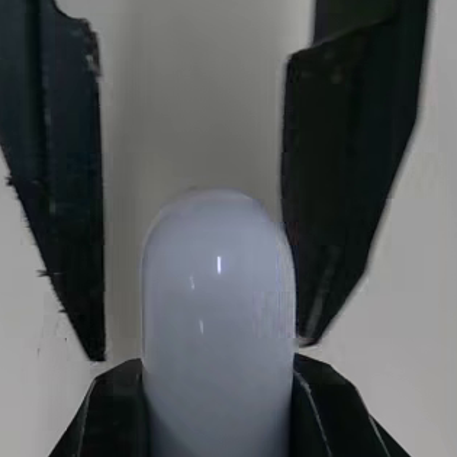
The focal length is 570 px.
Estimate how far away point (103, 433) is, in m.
0.07
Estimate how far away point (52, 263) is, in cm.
8.8
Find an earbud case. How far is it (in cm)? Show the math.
Location: (218, 316)
Opposite edges: (142, 368), (292, 366)
Size in the image = √((292 - 142)² + (368 - 366)²) = 150 px
Actual size ≈ 2.0 cm
Depth = focal length · actual size / size in the image = 570 · 2.0 / 150 = 7.6 cm
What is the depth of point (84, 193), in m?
0.09
